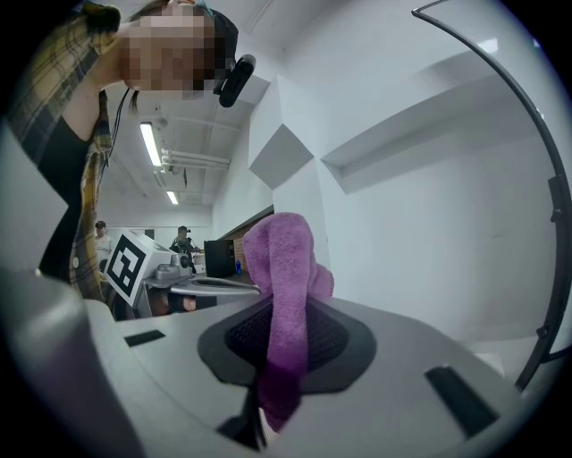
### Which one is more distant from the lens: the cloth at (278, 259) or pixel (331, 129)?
Pixel (331, 129).

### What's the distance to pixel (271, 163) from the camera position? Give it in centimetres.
70.6 centimetres.

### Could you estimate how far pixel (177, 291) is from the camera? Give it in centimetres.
10.9 centimetres.

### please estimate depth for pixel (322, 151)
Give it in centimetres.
55.6 centimetres.

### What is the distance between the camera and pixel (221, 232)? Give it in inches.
119.8 inches.

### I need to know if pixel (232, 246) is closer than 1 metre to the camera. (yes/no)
No.

